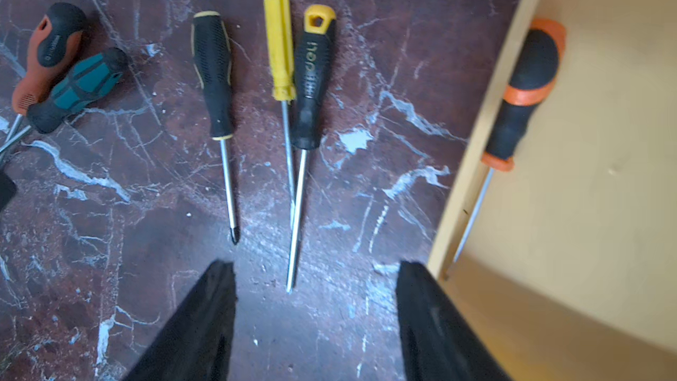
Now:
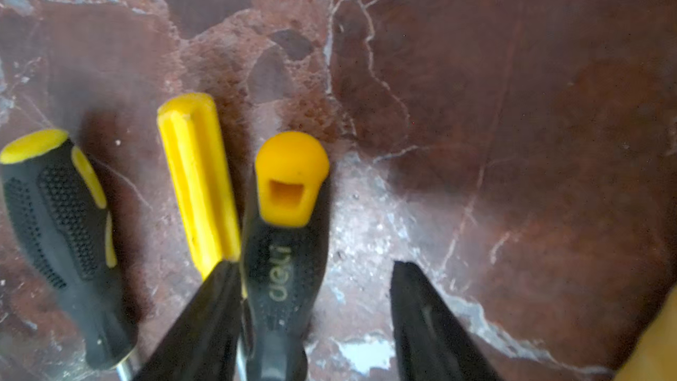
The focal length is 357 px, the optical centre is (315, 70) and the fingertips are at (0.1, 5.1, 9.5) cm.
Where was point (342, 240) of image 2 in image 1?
[342, 68]
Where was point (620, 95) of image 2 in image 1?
out of view
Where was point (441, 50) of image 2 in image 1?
out of view
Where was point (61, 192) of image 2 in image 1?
[217, 33]
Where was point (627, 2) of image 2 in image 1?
out of view
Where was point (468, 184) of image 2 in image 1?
[402, 36]
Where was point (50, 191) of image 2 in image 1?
[213, 30]
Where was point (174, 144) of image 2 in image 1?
[270, 7]
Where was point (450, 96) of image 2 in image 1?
out of view
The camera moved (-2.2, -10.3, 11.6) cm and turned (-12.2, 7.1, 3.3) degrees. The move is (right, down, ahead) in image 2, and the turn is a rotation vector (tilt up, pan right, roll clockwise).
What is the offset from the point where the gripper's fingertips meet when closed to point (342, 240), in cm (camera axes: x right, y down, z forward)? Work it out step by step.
Same point in image 1: (342, 68)
Lens distortion: small
Without the rotation = (342, 68) rotated by (12.2, -7.1, -3.3) degrees = (295, -10)
Disparity in y = -10 - 240 = -250 px
Pixels from centre = -10 - 70 = -80 px
Depth = (focal length * move down - pixels from centre * move ahead) / disparity = (357 * (-10.3) - (-80) * 11.6) / (-250) = (-3677.1 - (-928)) / (-250) = -2749.1 / (-250) = 11.0 cm
Right of the camera ~ 0.8 cm
Down from the camera ~ 4.9 cm
Offset = (right, down, depth) - fingertips = (0.8, 4.9, 11.0) - (0.1, 5.1, 9.5) = (0.7, -0.2, 1.5) cm
Between the fingers? maybe
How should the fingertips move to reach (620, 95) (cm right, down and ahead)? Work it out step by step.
Same point in image 1: out of view, so can't triangulate
Estimated depth ~ 9.7 cm
Right of the camera = (x - centre x) * depth / focal length = (620 - 315) * 9.7 / 357 = 8.3 cm
Down from the camera = (y - centre y) * depth / focal length = (95 - 70) * 9.7 / 357 = 0.7 cm
Offset = (right, down, depth) - fingertips = (8.3, 0.7, 9.7) - (0.1, 5.1, 9.5) = (8.2, -4.4, 0.2) cm
Between the fingers? no
